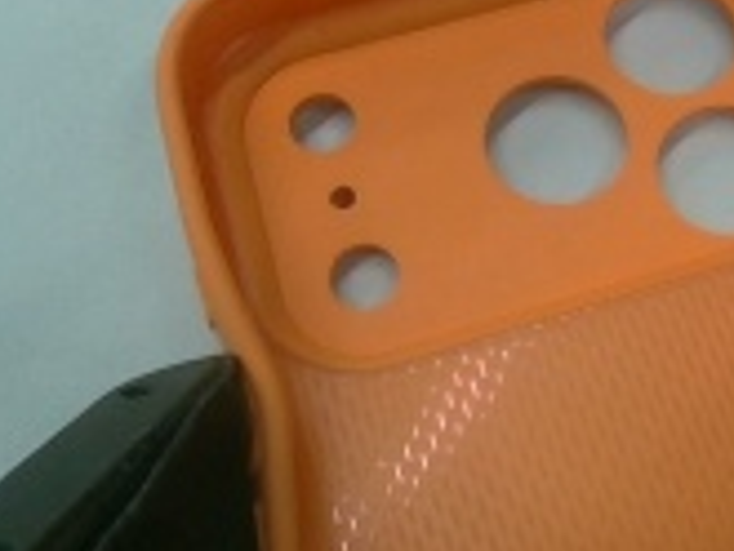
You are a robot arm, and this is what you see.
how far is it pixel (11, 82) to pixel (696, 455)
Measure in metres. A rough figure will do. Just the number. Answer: 0.10
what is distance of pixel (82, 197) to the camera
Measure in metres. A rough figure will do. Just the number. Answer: 0.12
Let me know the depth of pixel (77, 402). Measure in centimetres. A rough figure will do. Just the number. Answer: 11
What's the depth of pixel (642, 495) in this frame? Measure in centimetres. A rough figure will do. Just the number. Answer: 9
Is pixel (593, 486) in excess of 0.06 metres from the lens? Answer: yes
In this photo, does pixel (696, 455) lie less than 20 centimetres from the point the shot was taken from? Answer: yes
